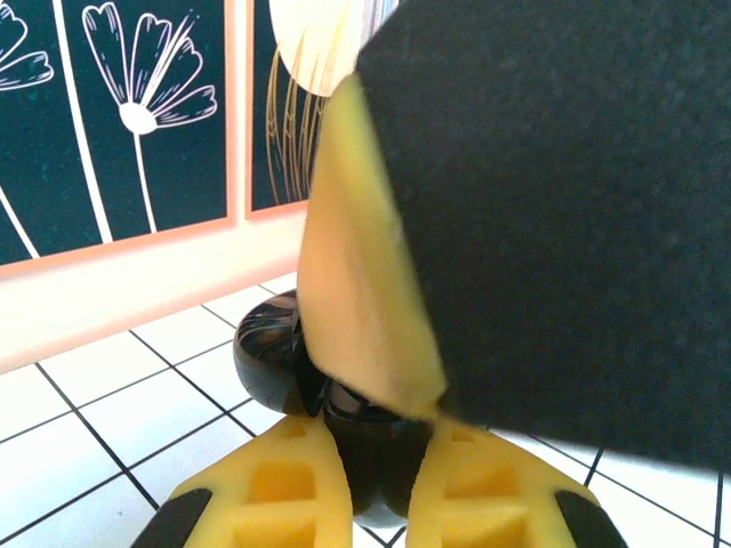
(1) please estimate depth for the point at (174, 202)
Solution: 0.559 meters
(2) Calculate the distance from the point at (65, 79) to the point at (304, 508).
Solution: 0.507 meters
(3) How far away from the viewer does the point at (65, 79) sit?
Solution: 0.426 meters
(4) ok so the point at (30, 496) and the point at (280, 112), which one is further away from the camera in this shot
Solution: the point at (280, 112)
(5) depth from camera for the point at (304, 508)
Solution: 0.061 meters
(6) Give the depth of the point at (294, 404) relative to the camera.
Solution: 0.081 meters
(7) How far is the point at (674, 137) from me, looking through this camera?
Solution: 0.031 meters
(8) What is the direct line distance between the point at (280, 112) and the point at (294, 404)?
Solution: 0.628 meters
